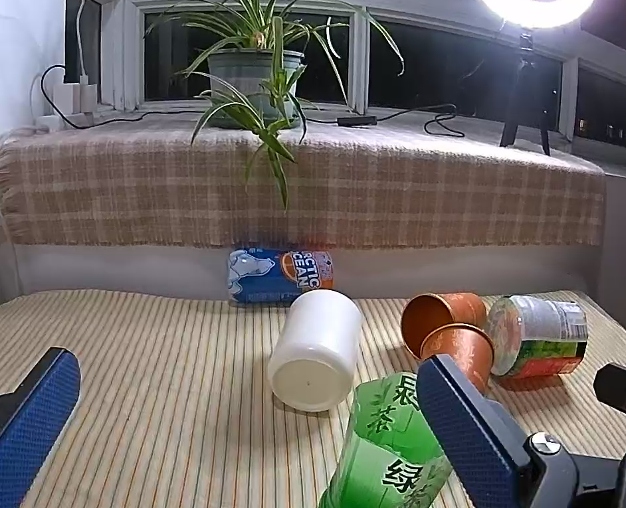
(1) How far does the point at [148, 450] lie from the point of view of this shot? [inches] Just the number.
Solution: 10.5
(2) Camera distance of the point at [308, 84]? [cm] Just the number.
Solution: 119.6
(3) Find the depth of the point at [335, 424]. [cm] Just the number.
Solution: 32.3
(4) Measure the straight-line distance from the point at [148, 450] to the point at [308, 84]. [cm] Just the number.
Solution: 115.4
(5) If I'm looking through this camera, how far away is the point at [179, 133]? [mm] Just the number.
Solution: 481
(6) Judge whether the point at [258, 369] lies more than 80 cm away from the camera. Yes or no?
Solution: No.
